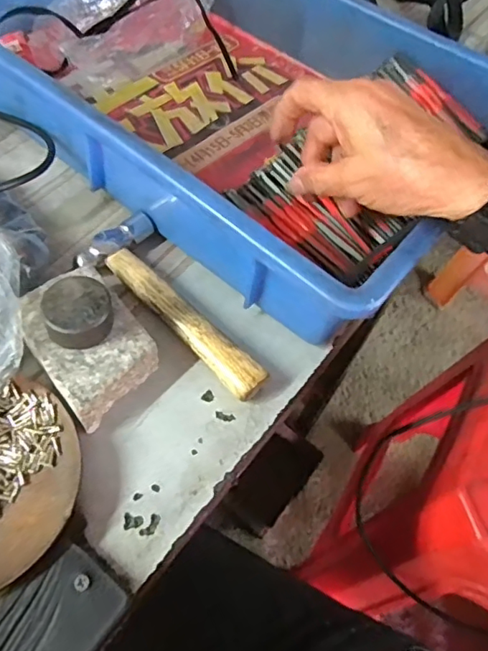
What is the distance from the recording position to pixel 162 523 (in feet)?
0.95

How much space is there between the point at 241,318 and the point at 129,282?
78 millimetres

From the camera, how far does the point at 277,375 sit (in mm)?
345

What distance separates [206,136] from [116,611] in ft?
1.18

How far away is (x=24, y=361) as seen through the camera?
30.5cm

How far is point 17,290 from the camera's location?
1.034 feet

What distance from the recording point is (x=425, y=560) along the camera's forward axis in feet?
1.67

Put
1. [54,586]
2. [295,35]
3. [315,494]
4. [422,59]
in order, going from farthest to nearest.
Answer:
[315,494] → [295,35] → [422,59] → [54,586]

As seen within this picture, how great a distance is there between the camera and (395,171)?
291 millimetres

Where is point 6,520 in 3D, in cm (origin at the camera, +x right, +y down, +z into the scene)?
(-11.9, 9.7, 26.9)

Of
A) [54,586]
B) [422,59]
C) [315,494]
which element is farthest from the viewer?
[315,494]

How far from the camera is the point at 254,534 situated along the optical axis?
922 mm

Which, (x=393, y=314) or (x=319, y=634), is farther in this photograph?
(x=393, y=314)

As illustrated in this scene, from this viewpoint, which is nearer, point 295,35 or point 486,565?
point 486,565

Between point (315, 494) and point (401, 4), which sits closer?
point (401, 4)

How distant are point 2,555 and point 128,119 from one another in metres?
0.34

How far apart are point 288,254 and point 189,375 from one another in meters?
0.10

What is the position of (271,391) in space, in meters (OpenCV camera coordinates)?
(0.016, 0.040, 0.338)

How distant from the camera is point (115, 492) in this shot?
29.5cm

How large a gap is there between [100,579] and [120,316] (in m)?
0.14

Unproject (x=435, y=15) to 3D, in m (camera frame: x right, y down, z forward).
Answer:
(0.215, -0.350, 0.613)

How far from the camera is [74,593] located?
10.04 inches

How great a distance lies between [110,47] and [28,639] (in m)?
0.46
